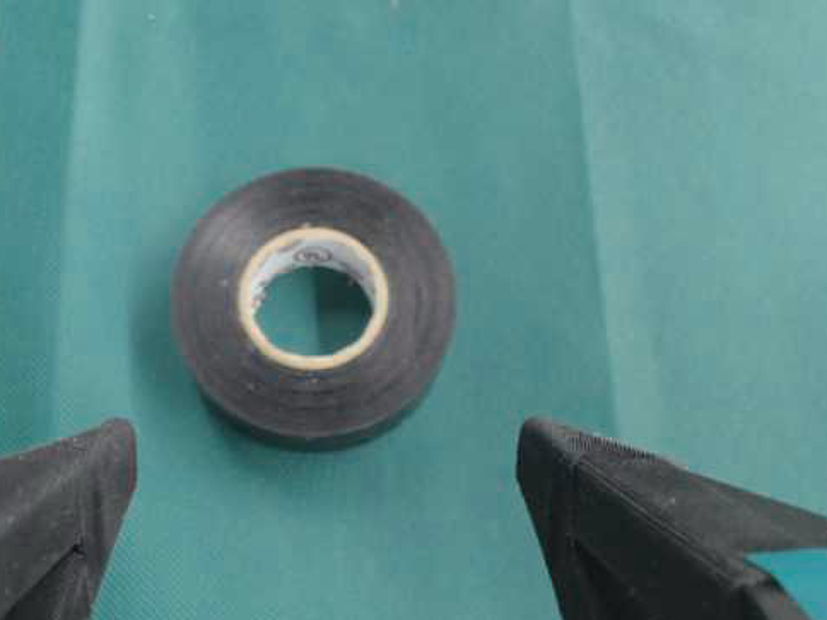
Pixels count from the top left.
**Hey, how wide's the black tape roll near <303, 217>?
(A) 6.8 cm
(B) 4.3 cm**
A

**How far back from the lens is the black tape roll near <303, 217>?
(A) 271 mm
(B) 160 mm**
A

